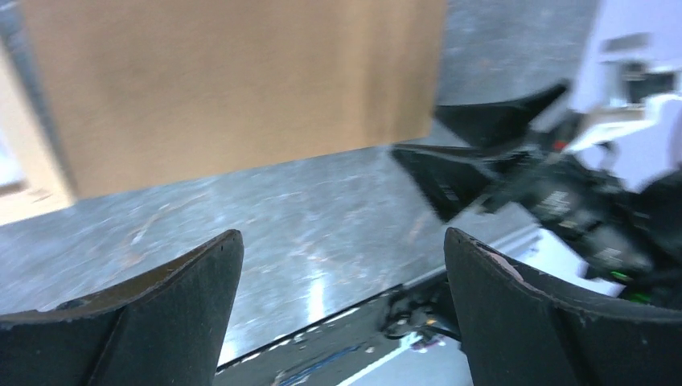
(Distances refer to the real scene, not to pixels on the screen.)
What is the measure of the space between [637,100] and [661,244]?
0.102 metres

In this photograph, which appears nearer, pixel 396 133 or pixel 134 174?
pixel 134 174

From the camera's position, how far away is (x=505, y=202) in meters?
0.279

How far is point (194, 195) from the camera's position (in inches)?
9.76

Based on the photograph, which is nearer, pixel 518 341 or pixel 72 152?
pixel 518 341

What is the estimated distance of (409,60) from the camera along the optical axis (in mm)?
321

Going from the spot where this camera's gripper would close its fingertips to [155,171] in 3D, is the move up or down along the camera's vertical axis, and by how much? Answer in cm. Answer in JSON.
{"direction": "up", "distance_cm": 3.3}

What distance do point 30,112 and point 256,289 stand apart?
204 mm

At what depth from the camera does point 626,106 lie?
0.698 feet

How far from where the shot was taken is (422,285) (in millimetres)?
474

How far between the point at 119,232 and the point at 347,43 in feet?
0.704

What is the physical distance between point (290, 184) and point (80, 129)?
14.7cm

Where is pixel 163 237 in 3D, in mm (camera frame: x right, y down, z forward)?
(-130, 31, 246)

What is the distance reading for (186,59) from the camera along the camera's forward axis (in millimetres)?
213

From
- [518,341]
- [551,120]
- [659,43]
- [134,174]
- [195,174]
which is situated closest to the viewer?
[518,341]

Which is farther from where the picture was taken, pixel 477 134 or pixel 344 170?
pixel 477 134

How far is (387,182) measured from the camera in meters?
0.365

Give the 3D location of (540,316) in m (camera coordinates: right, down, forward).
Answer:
(0.042, 0.026, 0.075)

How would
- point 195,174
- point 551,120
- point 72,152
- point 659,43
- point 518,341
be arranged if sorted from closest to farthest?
point 518,341
point 72,152
point 195,174
point 551,120
point 659,43

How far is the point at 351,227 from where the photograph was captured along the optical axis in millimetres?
358

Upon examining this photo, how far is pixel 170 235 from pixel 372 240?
0.208 metres

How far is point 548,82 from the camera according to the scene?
1.608 feet

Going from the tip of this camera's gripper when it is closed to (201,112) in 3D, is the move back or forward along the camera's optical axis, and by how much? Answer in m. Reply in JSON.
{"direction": "forward", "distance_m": 0.081}

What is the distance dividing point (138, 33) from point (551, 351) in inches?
9.31

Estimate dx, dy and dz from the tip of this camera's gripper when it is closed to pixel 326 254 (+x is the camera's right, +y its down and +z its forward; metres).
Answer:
(-0.018, 0.042, 0.202)

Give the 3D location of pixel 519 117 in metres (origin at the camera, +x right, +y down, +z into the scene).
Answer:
(0.158, -0.070, 0.317)

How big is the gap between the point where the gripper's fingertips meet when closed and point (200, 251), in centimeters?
5.8
